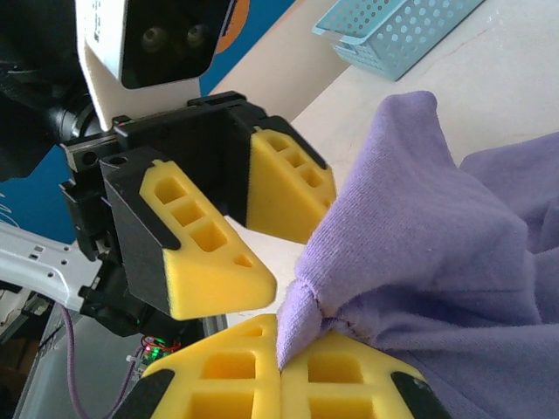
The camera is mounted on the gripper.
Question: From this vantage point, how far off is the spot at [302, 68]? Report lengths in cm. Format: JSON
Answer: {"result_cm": 66.4}

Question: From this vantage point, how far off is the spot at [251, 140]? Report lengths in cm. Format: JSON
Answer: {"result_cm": 16.4}

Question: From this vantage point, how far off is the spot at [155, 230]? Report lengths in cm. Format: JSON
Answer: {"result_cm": 11.0}

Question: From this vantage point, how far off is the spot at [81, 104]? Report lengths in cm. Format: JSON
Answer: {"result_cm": 18.5}

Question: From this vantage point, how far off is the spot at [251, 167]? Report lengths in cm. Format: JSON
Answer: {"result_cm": 17.1}

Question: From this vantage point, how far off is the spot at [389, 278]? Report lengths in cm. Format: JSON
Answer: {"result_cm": 8.8}

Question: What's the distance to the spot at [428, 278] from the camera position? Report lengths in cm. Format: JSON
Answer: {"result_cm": 10.2}

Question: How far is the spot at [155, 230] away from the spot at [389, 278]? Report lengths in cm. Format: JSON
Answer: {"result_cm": 7.3}

